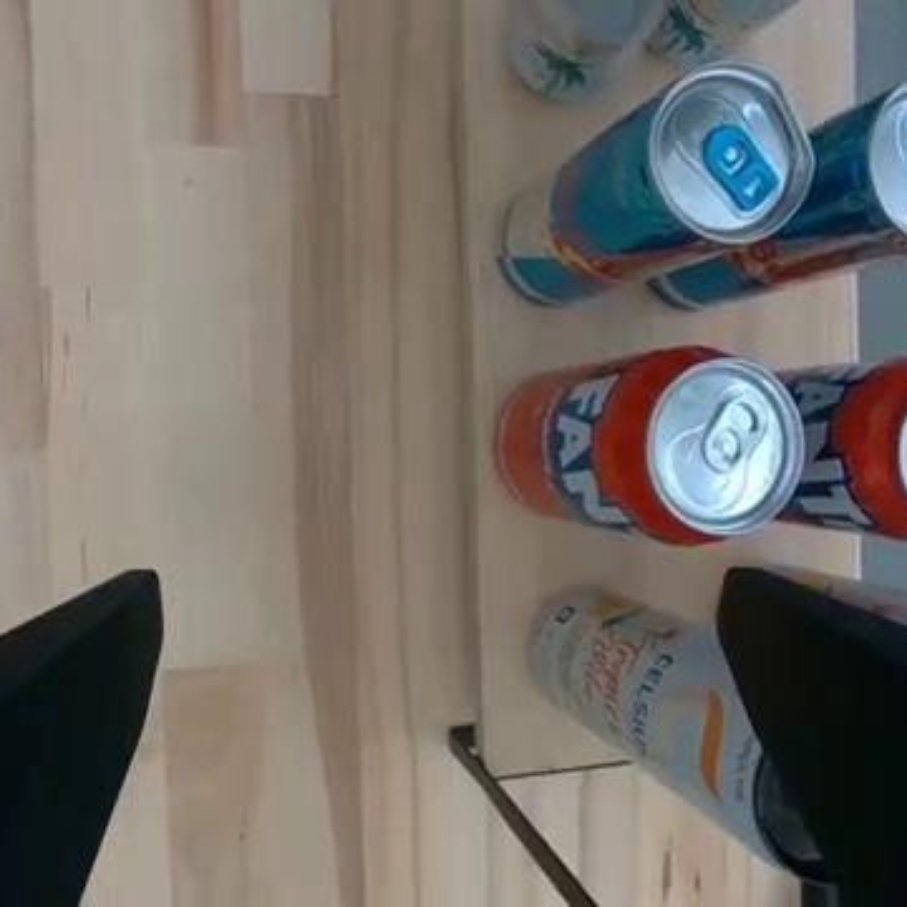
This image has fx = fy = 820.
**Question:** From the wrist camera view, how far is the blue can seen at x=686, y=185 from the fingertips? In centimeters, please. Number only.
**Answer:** 17.6

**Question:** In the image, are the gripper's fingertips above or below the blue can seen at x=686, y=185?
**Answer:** below

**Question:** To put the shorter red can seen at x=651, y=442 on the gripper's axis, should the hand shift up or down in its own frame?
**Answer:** down

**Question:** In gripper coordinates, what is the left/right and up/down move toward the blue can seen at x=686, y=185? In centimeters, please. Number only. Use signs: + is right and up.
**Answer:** [7.9, 4.7]

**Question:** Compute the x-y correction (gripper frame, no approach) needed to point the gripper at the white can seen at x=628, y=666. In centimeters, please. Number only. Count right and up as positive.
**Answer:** [8.0, -11.5]

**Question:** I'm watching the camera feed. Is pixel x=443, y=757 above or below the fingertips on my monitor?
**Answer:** below

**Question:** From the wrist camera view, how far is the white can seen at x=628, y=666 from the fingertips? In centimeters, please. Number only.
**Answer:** 20.5

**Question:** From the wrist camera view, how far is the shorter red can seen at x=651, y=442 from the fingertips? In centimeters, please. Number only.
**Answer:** 15.7

